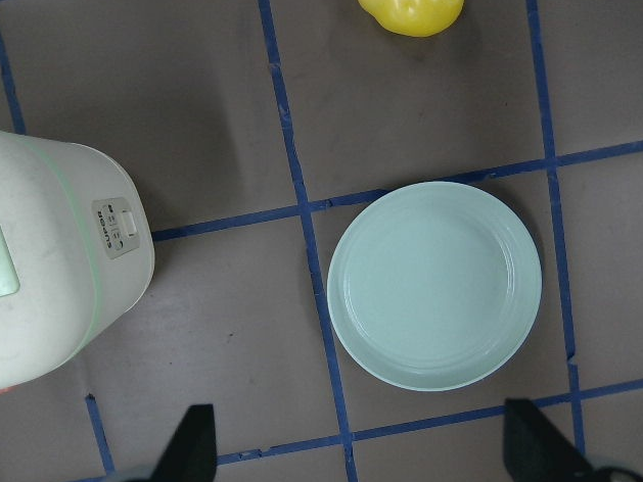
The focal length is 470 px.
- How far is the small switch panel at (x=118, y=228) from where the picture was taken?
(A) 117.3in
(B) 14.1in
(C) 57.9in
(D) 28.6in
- (B)
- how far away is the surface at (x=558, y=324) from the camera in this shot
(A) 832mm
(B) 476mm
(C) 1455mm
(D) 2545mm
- (B)
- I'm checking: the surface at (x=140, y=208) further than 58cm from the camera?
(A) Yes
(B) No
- (B)
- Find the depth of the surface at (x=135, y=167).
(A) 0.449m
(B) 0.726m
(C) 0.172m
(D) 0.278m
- (A)
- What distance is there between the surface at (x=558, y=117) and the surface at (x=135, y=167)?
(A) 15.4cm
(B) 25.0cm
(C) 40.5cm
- (C)
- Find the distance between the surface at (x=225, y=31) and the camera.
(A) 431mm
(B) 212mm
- (A)
